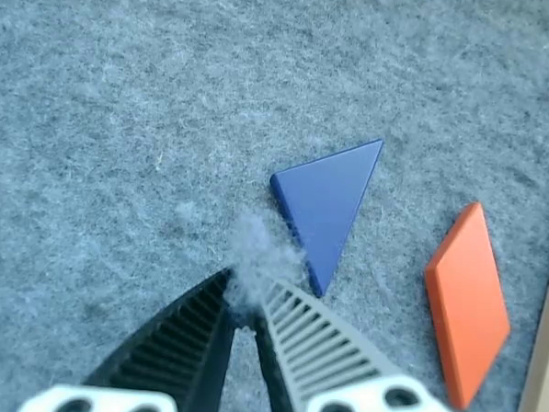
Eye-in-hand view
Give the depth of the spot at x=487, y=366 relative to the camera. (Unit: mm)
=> about 141 mm
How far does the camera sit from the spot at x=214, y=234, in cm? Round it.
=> about 15 cm
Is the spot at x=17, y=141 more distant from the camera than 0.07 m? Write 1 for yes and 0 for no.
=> 1
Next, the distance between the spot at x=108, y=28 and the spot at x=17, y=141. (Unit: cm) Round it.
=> about 5 cm
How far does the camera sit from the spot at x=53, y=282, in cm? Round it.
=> about 13 cm
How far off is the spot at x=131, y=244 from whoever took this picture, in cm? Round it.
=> about 14 cm
